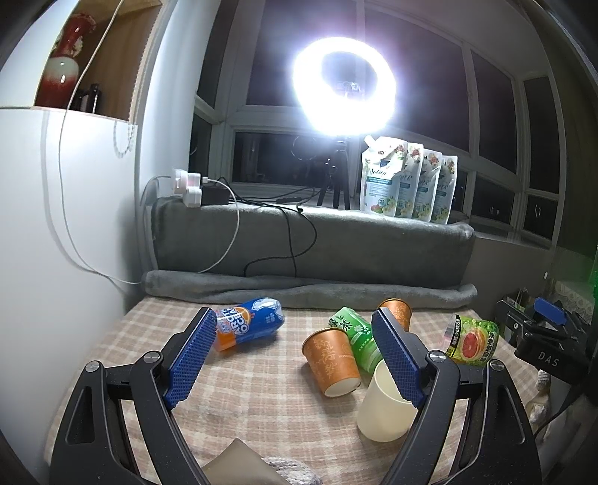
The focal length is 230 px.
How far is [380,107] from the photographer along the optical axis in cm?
48.7

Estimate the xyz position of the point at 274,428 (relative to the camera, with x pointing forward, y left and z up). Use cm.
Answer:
(20.7, 2.5, -21.1)

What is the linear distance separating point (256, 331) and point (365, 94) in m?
0.631

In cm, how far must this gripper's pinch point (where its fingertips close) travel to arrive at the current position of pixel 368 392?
15.8

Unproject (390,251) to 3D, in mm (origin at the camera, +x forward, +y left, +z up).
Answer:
(495, -218, -7)

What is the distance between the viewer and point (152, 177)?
0.492 m

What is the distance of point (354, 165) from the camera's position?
3.675 ft

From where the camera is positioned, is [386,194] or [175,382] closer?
[175,382]

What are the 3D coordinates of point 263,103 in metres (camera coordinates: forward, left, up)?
(1.044, 0.168, 0.775)

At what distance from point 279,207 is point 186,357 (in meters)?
0.421

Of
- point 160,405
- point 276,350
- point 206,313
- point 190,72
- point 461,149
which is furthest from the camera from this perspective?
point 461,149

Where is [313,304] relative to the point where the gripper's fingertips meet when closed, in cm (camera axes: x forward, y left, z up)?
(34.4, -3.8, -8.4)

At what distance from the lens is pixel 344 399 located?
10.15 inches

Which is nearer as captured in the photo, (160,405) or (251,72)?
(160,405)

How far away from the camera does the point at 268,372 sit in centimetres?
30.1

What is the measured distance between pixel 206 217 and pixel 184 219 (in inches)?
2.07

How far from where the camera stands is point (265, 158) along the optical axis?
3.868 ft

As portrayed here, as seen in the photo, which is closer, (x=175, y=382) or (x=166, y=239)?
(x=175, y=382)

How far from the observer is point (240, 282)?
0.469 m

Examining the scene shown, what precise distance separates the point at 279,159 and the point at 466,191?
1262 mm

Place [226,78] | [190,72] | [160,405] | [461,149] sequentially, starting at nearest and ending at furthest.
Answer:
1. [160,405]
2. [190,72]
3. [226,78]
4. [461,149]

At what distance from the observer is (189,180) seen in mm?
441

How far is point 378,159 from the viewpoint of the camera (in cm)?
56.8

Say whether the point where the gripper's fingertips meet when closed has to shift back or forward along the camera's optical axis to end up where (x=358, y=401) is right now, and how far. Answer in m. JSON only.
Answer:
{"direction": "forward", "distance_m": 0.121}

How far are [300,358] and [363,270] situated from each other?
25.7 centimetres

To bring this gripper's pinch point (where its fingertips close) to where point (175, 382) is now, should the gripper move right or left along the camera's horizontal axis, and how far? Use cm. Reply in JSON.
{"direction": "left", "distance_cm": 4.3}

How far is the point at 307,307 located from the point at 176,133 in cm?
62.3
